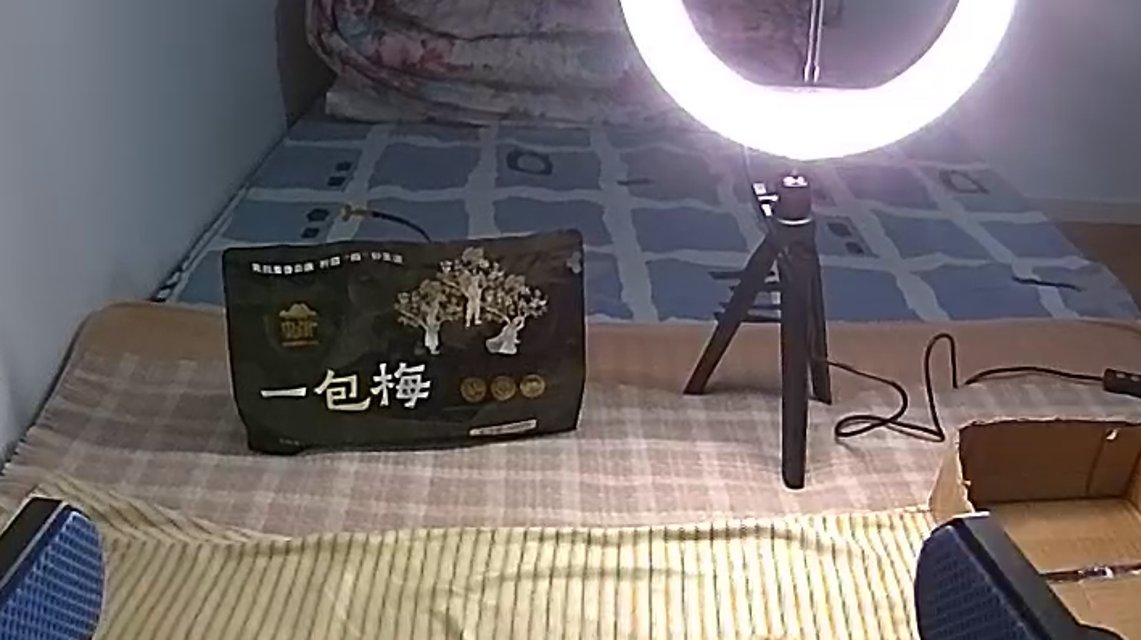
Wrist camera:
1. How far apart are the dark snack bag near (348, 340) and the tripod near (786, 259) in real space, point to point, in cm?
29.3
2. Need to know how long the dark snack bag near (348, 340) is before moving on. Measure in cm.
23.8
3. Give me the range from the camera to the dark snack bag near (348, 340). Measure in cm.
64.5
